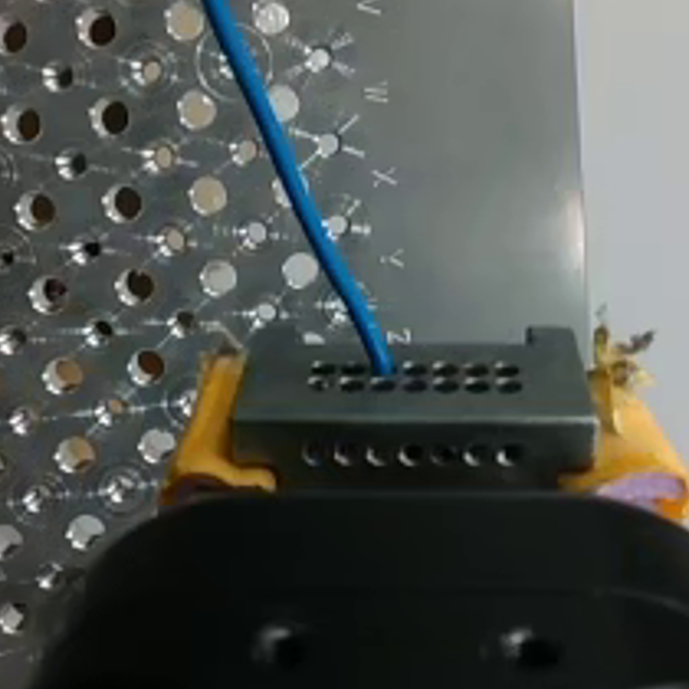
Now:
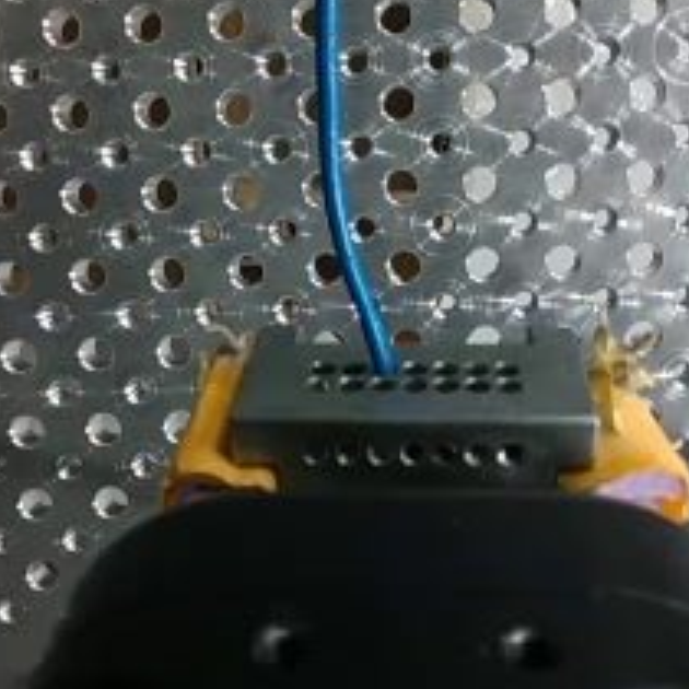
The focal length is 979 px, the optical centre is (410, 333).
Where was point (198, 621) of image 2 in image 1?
on the gripper
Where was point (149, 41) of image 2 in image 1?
out of view
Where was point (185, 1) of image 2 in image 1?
out of view
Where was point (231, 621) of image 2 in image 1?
on the gripper
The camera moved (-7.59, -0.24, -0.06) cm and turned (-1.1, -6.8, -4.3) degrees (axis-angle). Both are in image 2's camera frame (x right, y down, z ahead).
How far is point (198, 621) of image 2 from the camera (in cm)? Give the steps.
Match in image 1: it moves with the camera, so can't triangulate
Depth: about 7.5 cm
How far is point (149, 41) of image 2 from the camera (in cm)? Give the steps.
Match in image 1: out of view, so can't triangulate
Depth: about 24.0 cm
